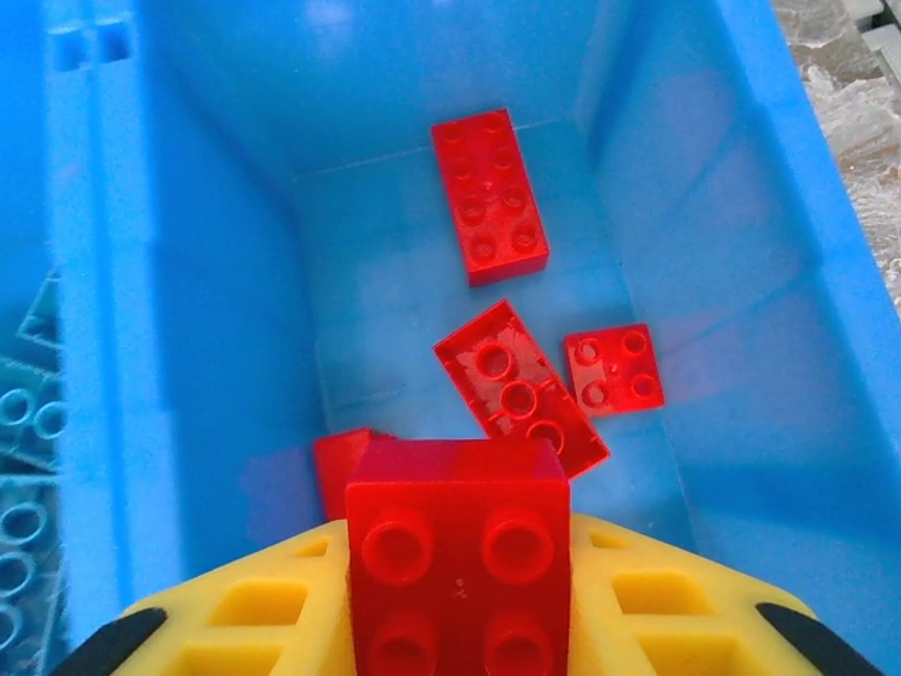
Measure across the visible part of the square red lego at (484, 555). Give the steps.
Physical size ≈ 2.9 cm
Edges: (349, 555), (570, 555)
Size in the image = 570 - 349 = 221 px
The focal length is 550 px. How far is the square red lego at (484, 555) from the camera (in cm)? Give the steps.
Depth = focal length × physical size / size in the image = 550 × 2.9 / 221 = 7.2 cm
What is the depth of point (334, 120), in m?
0.207
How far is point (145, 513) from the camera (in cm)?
10.2
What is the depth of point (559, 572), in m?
0.071
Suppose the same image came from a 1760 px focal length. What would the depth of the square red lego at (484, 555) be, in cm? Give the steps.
Depth = focal length × physical size / size in the image = 1760 × 2.9 / 221 = 23.1 cm
